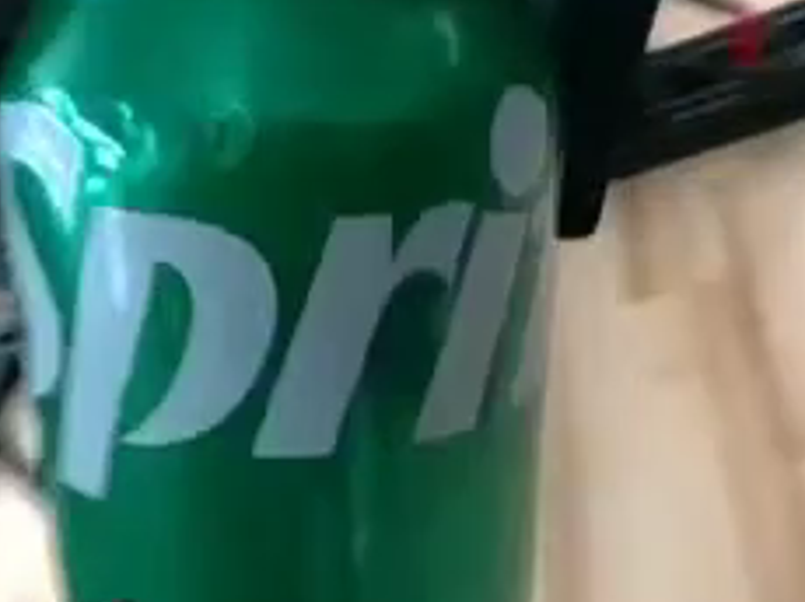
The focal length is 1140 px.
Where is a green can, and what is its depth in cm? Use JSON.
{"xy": [278, 113], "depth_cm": 10.6}
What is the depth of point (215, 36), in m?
0.11
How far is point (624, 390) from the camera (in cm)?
45.4
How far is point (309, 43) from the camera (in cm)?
10.7
